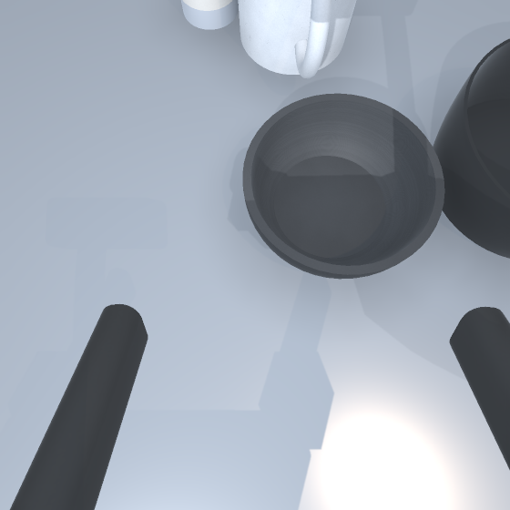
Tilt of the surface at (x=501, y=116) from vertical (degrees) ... 90
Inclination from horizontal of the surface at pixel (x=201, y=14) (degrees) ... 89
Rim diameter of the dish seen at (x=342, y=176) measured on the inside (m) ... 0.097
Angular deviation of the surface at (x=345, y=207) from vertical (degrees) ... 90
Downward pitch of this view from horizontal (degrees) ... 74
